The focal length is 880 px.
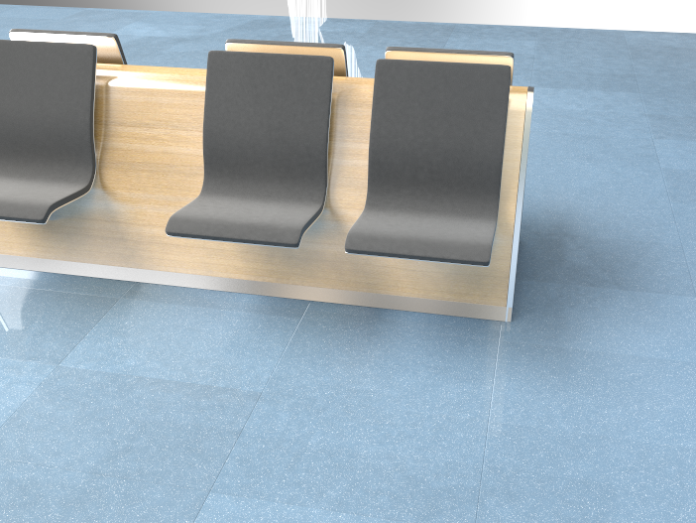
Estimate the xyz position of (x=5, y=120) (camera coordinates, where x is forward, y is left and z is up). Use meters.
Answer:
(3.55, 1.39, 0.57)

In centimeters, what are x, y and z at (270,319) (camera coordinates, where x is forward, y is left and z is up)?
(332, 29, -22)

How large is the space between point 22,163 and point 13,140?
97 millimetres

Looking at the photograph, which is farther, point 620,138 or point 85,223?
point 620,138

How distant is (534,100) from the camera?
19.3 feet

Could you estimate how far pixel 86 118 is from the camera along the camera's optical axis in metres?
3.48

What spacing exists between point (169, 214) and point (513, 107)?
1407mm

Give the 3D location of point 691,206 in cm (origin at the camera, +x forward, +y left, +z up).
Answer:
(427, -166, 26)

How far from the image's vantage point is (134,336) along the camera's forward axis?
320cm

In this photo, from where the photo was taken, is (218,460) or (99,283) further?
(99,283)

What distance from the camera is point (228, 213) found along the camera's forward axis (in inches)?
126

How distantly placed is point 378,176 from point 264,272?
60cm

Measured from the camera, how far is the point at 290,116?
10.9ft

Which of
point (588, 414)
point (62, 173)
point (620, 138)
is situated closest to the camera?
point (588, 414)

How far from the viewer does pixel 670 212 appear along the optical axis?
4209 mm

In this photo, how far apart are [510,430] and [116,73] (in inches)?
82.0

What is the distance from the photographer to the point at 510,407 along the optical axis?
2.81 metres

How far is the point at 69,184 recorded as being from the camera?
3512mm

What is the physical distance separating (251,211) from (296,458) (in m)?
1.01

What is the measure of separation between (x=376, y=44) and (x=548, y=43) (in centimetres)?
145

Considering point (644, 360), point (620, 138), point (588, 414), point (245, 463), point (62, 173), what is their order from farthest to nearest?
point (620, 138)
point (62, 173)
point (644, 360)
point (588, 414)
point (245, 463)

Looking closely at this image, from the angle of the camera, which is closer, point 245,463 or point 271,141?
point 245,463

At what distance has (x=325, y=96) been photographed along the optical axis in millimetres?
3278
